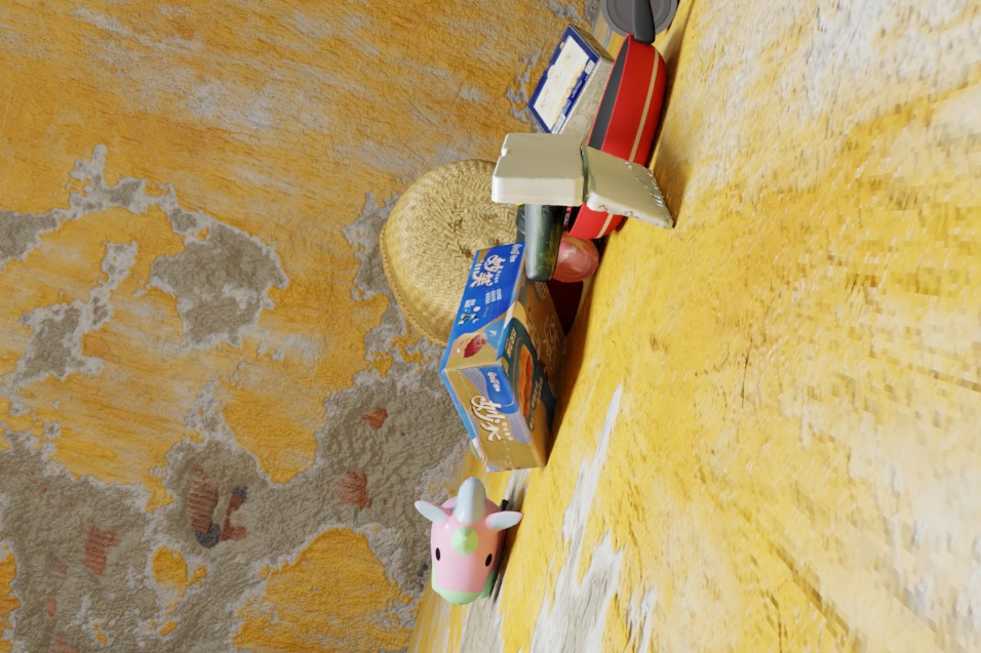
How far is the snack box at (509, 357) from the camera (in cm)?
102.1
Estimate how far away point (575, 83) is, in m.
1.333
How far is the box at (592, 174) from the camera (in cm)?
74.7
